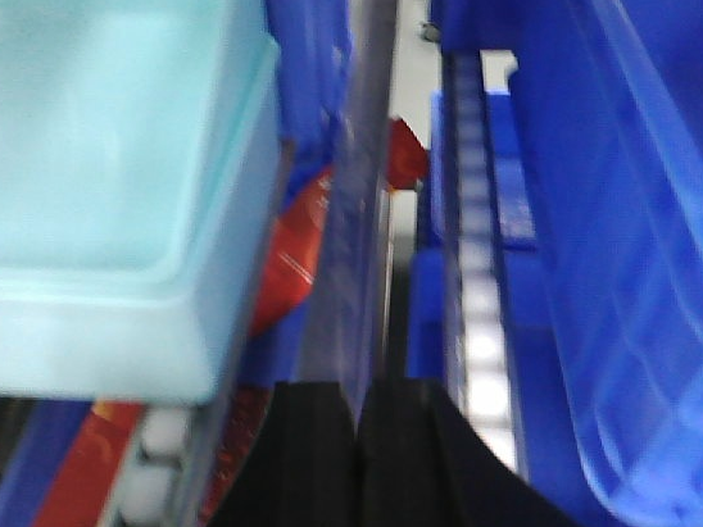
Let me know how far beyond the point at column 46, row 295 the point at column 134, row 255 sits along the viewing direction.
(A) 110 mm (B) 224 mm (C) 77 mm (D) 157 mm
A
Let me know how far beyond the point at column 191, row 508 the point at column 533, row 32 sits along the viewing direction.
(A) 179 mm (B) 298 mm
A
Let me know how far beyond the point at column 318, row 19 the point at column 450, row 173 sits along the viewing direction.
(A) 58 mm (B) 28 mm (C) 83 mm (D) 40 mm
C
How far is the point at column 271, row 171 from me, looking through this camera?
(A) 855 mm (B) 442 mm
B
